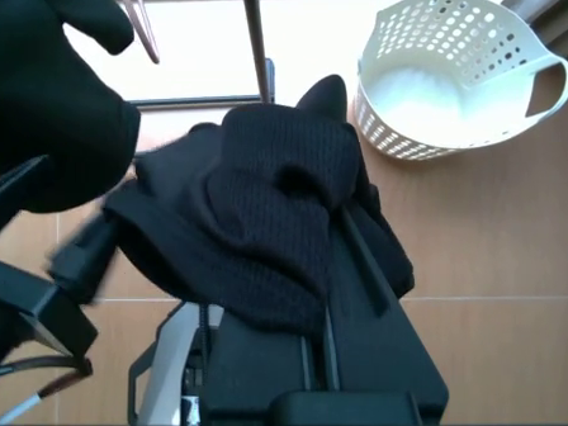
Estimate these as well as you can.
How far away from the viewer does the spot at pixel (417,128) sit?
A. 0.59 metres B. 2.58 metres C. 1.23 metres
C. 1.23 metres
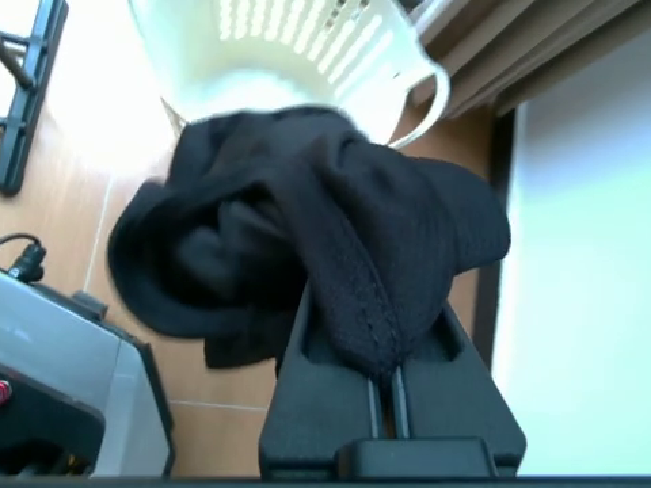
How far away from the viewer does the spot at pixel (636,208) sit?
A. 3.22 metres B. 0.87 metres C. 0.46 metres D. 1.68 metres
B. 0.87 metres
